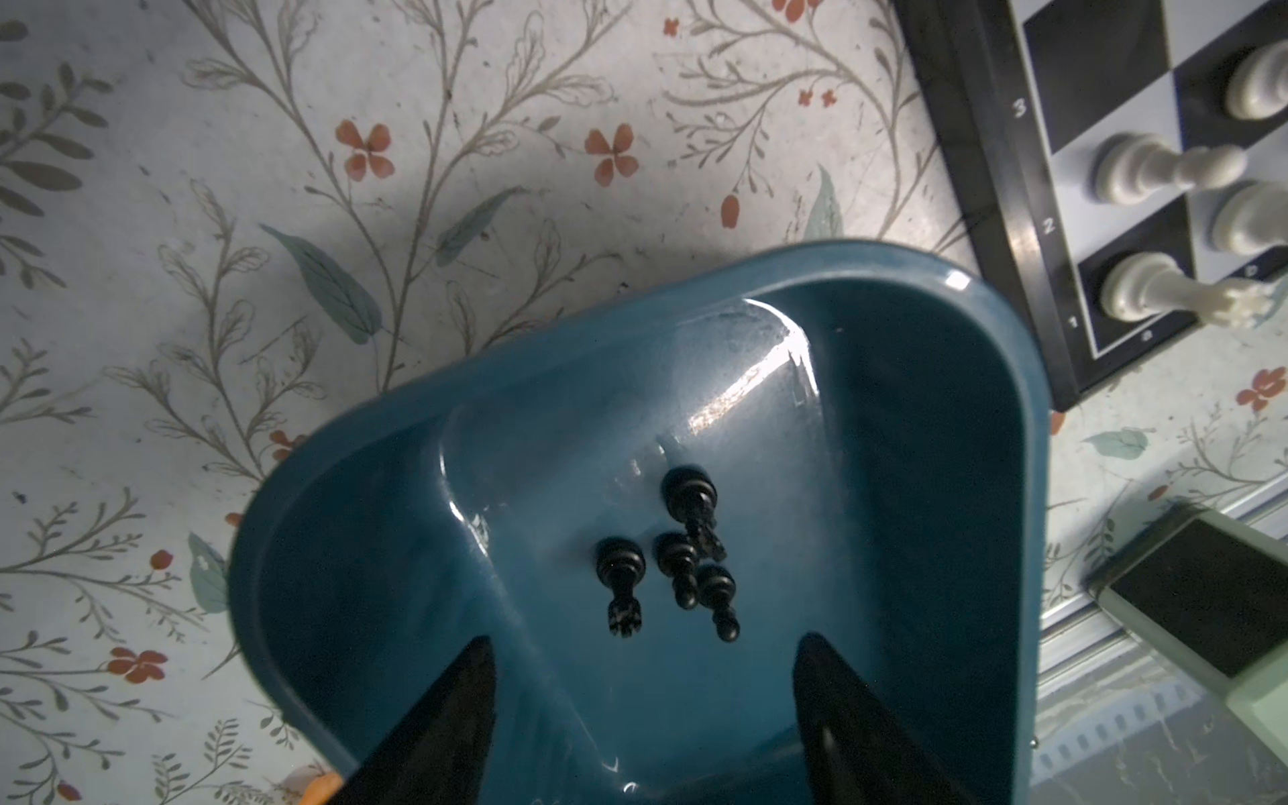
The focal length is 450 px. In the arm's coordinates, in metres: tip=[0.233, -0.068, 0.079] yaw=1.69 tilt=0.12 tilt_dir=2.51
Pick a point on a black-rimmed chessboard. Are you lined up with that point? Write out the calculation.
Black-rimmed chessboard: at (1044, 76)
Spot straight below the gripper: (623, 483)
Error right in the picture ≈ 0.104 m
Error up in the picture ≈ 0.110 m
Picture right, in the arm's axes = (cos(yaw), sin(yaw)) = (cos(1.69), sin(1.69)) = (-0.119, 0.993)
Picture up, in the arm's axes = (-sin(yaw), cos(yaw)) = (-0.993, -0.119)
Move = error right × picture right + error up × picture up = 0.104 × (-0.119, 0.993) + 0.110 × (-0.993, -0.119) = (-0.122, 0.090) m
Target = tip + move = (0.233, -0.068) + (-0.122, 0.090) = (0.111, 0.022) m
Distance to move = √((-0.122)² + 0.090²) = 0.152 m
Lined up (within 0.02 m)? 0.152 ≥ 0.02, so no
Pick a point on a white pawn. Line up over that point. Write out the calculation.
White pawn: at (1142, 166)
Spot straight below the gripper: (623, 483)
Error right in the picture ≈ 0.130 m
Error up in the picture ≈ 0.092 m
Picture right, in the arm's axes = (cos(yaw), sin(yaw)) = (cos(1.69), sin(1.69)) = (-0.119, 0.993)
Picture up, in the arm's axes = (-sin(yaw), cos(yaw)) = (-0.993, -0.119)
Move = error right × picture right + error up × picture up = 0.130 × (-0.119, 0.993) + 0.092 × (-0.993, -0.119) = (-0.107, 0.118) m
Target = tip + move = (0.233, -0.068) + (-0.107, 0.118) = (0.126, 0.050) m
Distance to move = √((-0.107)² + 0.118²) = 0.159 m
Lined up already (within 0.02 m)? 0.159 ≥ 0.02, so no
